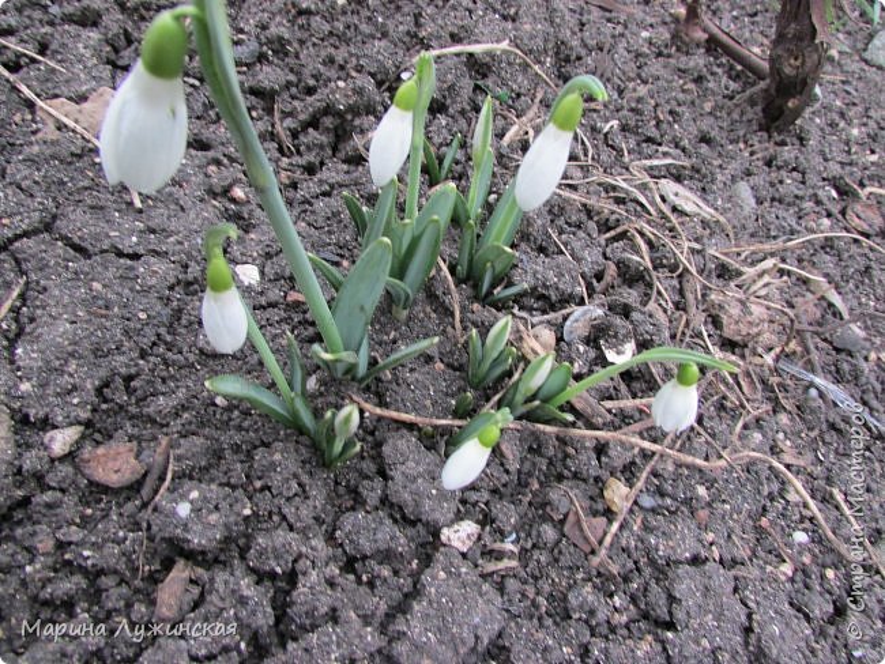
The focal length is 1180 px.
[INFO] larger camera distance the snowdrop flower at x=149, y=113 or the dead leaf fragment at x=76, y=113: the dead leaf fragment
[INFO] the snowdrop flower at x=149, y=113 measured length: 3 cm
[INFO] 3D dist the snowdrop flower at x=149, y=113 to the dead leaf fragment at x=76, y=113: 14 cm
